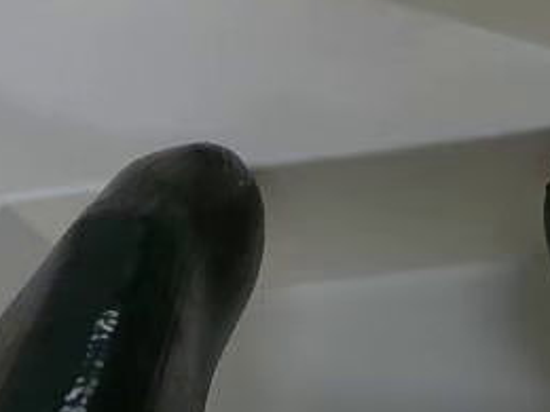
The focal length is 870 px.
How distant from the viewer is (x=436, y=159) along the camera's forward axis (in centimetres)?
10.1

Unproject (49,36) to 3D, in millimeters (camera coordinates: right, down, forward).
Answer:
(-43, -32, 163)

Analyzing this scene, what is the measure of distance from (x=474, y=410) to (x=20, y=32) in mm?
112

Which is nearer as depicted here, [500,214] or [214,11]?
[500,214]

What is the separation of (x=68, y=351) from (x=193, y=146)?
3.7 cm

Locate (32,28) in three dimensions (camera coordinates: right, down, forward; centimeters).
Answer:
(-4.7, -3.4, 16.6)

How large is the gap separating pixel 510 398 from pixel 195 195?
1.89 inches

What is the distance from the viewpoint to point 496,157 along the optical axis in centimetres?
9.7

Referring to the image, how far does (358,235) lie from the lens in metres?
0.110

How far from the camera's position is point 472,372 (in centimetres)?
10.8

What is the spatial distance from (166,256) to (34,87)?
0.093 m

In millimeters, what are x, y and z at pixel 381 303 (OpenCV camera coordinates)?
(14, 13, 115)

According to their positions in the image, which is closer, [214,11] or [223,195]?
[223,195]

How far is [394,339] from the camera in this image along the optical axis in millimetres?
113

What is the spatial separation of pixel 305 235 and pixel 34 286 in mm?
45

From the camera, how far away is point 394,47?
0.135m

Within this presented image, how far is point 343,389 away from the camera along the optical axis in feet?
0.363

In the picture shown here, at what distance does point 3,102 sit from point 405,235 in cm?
8.2

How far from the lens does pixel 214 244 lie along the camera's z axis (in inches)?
3.35

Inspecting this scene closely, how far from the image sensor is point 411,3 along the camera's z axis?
0.138 meters
